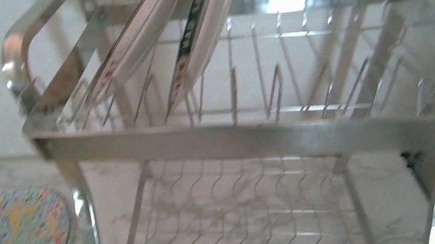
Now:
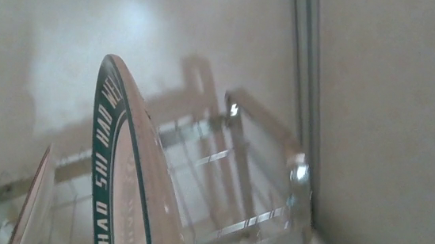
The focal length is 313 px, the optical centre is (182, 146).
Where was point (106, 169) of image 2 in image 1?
moved
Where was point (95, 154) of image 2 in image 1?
moved
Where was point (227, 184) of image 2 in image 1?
[336, 91]
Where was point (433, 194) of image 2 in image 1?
out of view
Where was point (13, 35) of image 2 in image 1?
out of view
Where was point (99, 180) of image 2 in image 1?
moved
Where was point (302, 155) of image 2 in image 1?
out of view
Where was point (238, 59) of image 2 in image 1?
out of view
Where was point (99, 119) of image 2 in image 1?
moved
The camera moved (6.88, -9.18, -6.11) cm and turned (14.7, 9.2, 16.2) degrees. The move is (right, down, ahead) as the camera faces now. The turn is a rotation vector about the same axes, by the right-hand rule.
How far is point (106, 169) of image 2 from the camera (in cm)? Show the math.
Match in image 1: it moved, so can't triangulate
Estimated depth ≈ 18.2 cm
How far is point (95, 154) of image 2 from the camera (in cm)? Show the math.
Match in image 1: it moved, so can't triangulate
Estimated depth ≈ 18.6 cm
